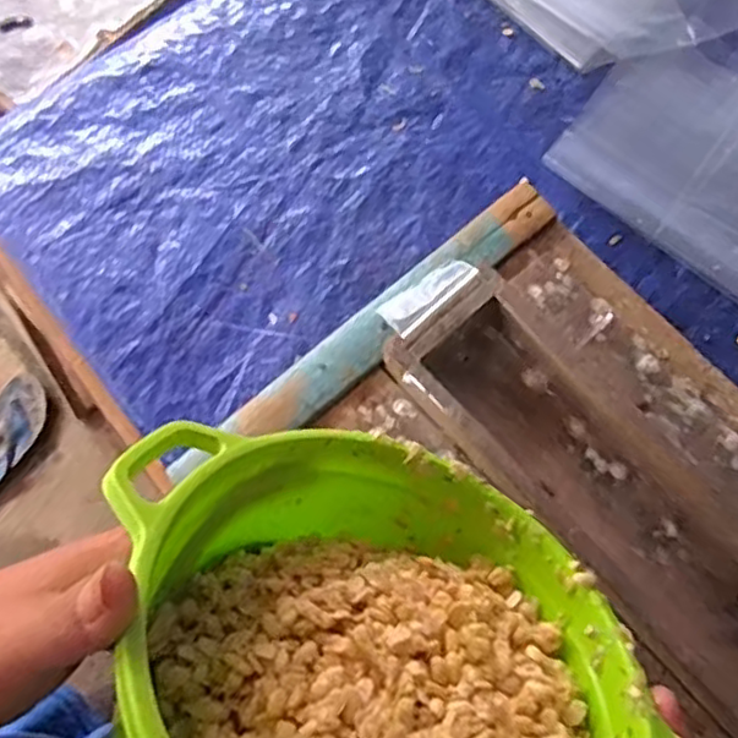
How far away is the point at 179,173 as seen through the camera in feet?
2.065

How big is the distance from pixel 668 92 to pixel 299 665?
22.35 inches

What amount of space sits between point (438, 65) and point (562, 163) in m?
0.147

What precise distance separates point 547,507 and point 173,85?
0.476 meters

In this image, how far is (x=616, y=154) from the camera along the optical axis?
61.9 centimetres

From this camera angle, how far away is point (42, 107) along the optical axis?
2.176ft

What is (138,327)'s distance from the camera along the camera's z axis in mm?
585

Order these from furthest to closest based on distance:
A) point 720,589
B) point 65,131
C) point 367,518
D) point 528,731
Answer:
point 65,131, point 720,589, point 367,518, point 528,731

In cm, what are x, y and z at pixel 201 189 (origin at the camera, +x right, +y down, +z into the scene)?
(-13.4, -14.6, 62.3)

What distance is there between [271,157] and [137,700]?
0.486 m

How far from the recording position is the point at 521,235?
523mm

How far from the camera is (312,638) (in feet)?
1.037

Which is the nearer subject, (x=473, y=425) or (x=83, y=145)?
(x=473, y=425)

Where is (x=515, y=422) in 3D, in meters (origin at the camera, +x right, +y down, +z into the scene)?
(0.094, 0.034, 0.479)

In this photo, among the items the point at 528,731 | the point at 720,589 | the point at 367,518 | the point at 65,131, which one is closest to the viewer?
the point at 528,731

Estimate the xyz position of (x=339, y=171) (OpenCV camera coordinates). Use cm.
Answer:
(-2.4, -16.4, 62.7)

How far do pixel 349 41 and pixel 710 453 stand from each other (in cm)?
46.1

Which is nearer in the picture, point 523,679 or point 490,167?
point 523,679

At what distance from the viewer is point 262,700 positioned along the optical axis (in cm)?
29.6

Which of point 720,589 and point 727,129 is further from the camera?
point 727,129

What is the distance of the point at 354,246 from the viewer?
23.82 inches

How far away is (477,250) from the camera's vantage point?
20.40 inches

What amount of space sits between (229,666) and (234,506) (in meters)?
0.064
